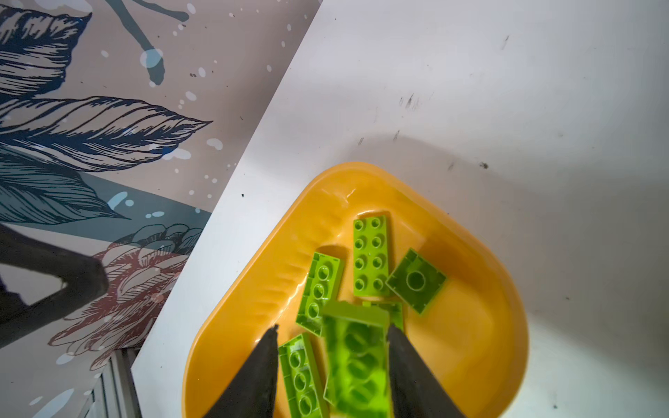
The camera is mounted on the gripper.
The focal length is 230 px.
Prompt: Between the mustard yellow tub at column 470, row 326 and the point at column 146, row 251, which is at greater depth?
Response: The point at column 146, row 251 is the more distant one.

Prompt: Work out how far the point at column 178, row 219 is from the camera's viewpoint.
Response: Approximately 41.2cm.

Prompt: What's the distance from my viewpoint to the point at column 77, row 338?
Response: I'd estimate 36.7cm.

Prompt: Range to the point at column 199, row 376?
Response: I'd estimate 20.8cm.

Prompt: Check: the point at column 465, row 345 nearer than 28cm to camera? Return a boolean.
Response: True

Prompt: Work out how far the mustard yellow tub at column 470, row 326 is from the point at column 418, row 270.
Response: I'd say 4.6cm.

